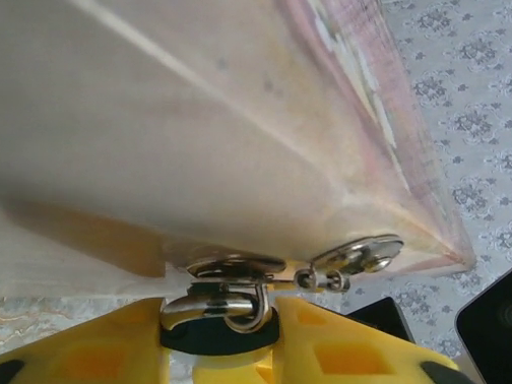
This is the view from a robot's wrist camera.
claw alignment to the metal hasp near column 232, row 285 ... 0.002 m right, then 0.014 m up
the metal hasp near column 232, row 285 z distance from camera ... 0.082 m
